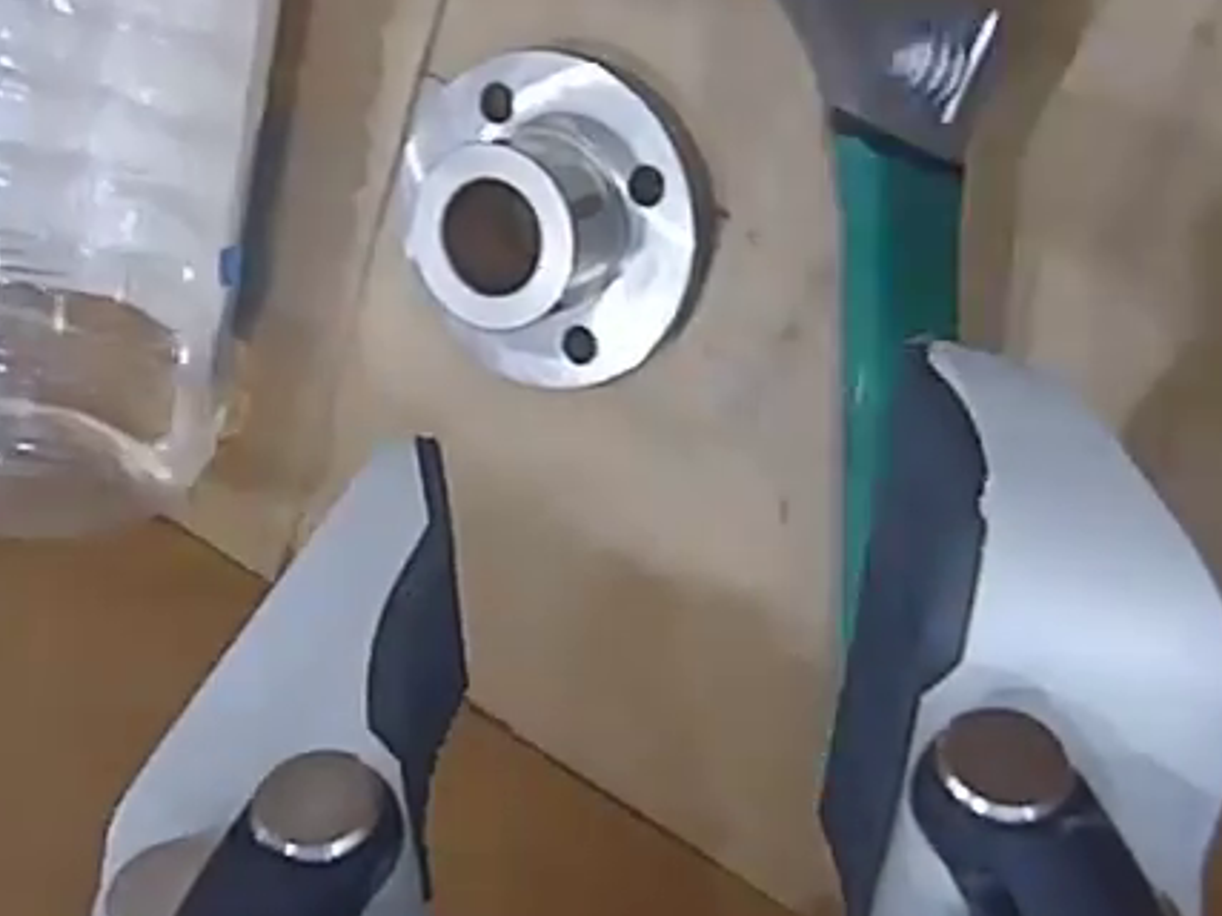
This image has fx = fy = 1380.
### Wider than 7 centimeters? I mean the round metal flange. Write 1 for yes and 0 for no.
0

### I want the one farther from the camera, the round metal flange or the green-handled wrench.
The round metal flange is more distant.

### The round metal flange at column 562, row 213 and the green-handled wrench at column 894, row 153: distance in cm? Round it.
Around 6 centimeters, point to point.

